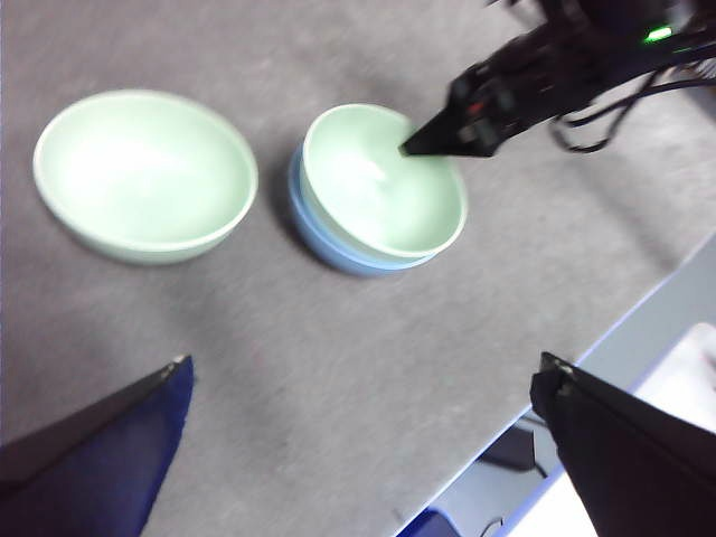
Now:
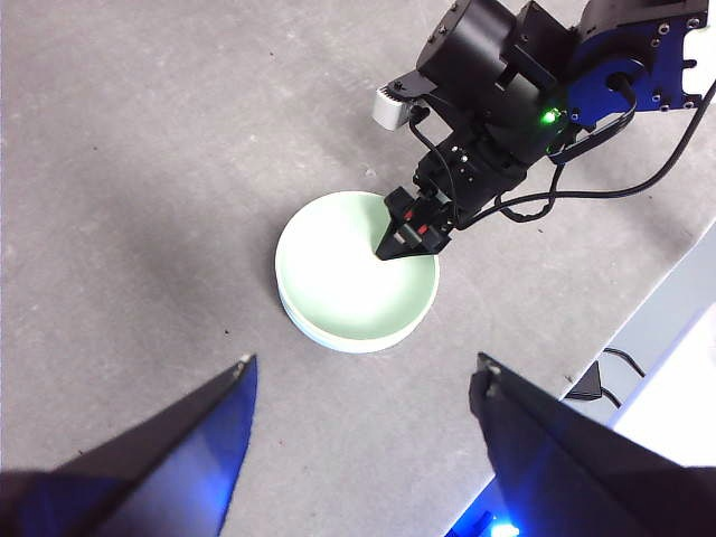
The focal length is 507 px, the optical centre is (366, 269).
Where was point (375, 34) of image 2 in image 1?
[397, 22]
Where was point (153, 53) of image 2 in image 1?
out of view
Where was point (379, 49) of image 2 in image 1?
[400, 35]
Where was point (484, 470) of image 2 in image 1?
[485, 432]
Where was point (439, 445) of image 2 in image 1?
[435, 397]
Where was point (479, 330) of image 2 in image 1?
[482, 294]
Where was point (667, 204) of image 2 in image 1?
[653, 227]
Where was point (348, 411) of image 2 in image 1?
[338, 340]
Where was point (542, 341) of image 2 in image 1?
[543, 318]
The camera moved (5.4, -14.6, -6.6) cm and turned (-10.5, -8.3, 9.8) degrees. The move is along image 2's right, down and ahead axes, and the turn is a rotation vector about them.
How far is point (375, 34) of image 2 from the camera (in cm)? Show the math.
Match in image 1: (397, 22)
Lens distortion: small
Without the rotation = (397, 22) rotated by (10.5, 8.3, -9.8) degrees = (423, -119)
Disparity in y = -119 - 34 = -153 px
Pixels from centre = -119 - 269 = -388 px
Depth = (focal length · move down - pixels from centre · move ahead) / disparity = (507 · (-14.6) - (-388) · (-6.6)) / (-153) = (-7402.2 - 2560.8) / (-153) = -9963 / (-153) = 65.1 cm
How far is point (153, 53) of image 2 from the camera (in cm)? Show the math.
Match in image 1: out of view, so can't triangulate
Depth by eye ≈ 58.9 cm
